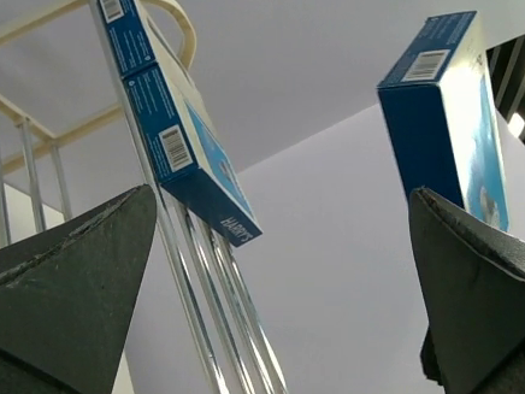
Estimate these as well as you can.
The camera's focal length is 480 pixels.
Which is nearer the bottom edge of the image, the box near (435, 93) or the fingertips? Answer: The fingertips.
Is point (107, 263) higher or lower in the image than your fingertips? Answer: Lower.
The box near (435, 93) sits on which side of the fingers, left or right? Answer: Right.
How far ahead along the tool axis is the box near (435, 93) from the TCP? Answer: 84 mm.
